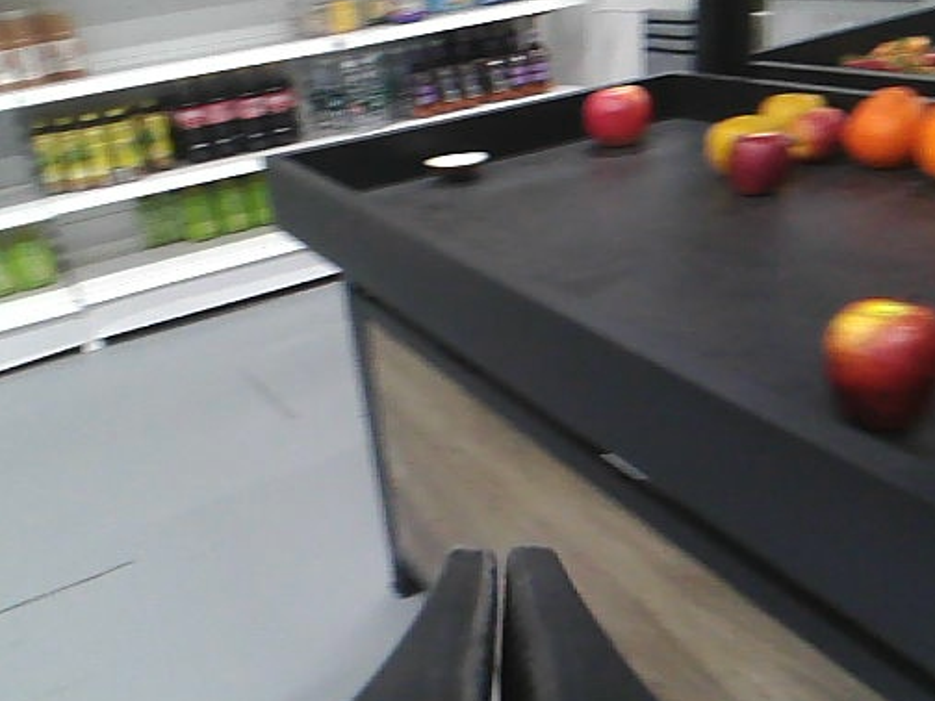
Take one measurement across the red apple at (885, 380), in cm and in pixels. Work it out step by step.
Real size ≈ 8.6 cm
Edges: (885, 299), (885, 431)
Apparent size = 431 - 299 = 132 px
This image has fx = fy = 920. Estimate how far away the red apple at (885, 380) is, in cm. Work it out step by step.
Distance from the camera = focal length * real size / apparent size = 920 * 8.6 / 132 = 59.9 cm
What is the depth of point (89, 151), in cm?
273.2
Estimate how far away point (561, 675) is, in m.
0.085
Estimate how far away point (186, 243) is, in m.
3.111
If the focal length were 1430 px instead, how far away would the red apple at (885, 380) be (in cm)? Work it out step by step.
Distance from the camera = focal length * real size / apparent size = 1430 * 8.6 / 132 = 93.2 cm
